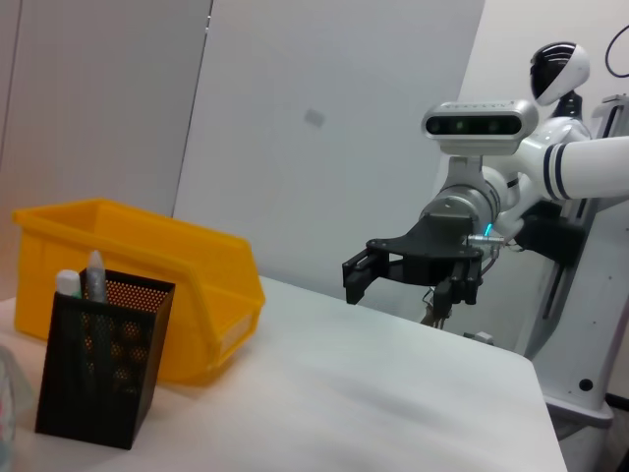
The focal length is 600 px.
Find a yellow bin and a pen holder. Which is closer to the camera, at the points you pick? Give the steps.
Yellow bin: at (185, 323), depth ~ 52.8 cm
Pen holder: at (93, 359), depth ~ 42.7 cm
Comparison: 42.7 < 52.8
Closer: pen holder
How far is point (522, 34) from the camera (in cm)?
255.4
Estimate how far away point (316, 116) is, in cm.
93.4
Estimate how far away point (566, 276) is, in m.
2.123
